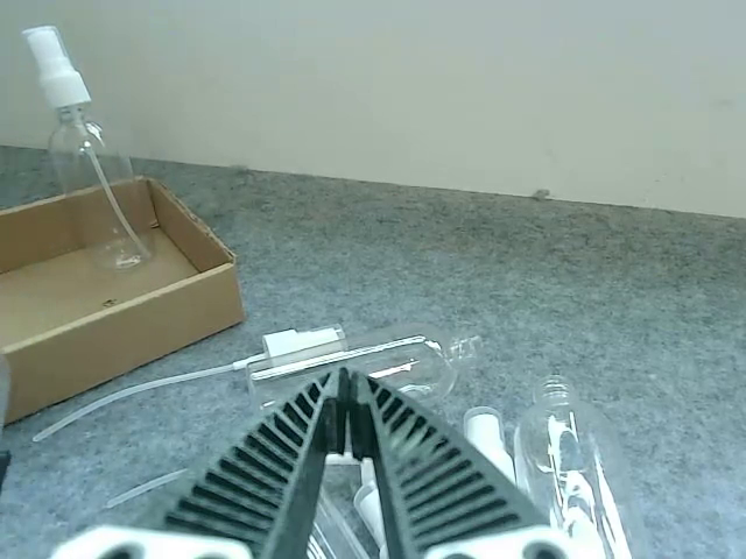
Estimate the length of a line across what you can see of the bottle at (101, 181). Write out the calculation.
Physical span ≈ 15.0 cm
Edge pixels: (50, 25), (130, 267)
Span in the image = √((130 − 50)² + (267 − 25)²) = 255 px
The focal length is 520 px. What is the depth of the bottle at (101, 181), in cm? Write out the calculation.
Depth = focal length × physical span ÷ span in the image = 520 × 15.0 ÷ 255 = 30.6 cm
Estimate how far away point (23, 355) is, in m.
0.238
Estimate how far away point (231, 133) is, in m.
0.476
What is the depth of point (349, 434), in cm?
12.1
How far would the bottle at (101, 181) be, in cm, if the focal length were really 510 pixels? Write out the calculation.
Depth = focal length × physical span ÷ span in the image = 510 × 15.0 ÷ 255 = 30.0 cm
